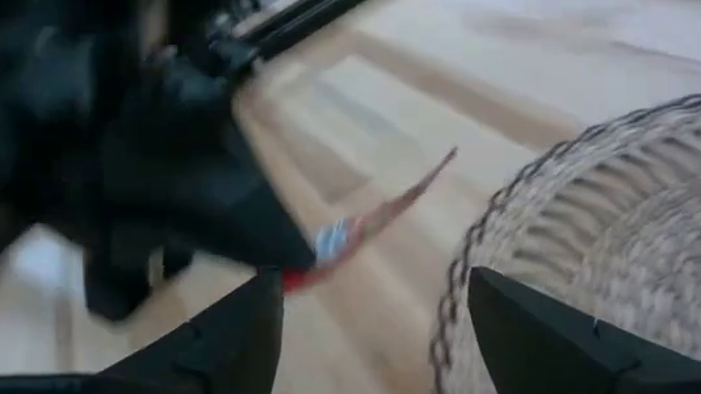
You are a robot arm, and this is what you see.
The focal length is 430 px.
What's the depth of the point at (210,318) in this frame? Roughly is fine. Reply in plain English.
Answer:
Measured from the camera, the point at (210,318) is 75 mm away.
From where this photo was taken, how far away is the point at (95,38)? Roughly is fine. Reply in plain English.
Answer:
From the look of it, the point at (95,38) is 133 mm from the camera.
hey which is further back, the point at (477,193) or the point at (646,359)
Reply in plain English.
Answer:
For the point at (477,193) versus the point at (646,359), the deeper object is the point at (477,193).
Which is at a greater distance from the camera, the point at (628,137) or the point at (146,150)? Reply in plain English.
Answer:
Between the point at (628,137) and the point at (146,150), the more distant from the lens is the point at (628,137).
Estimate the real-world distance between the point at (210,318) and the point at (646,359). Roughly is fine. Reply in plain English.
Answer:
The 3D distance between the point at (210,318) and the point at (646,359) comes to 69 mm.
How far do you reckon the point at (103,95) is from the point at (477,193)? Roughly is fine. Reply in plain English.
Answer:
A straight line from the point at (103,95) to the point at (477,193) would be 224 mm long.
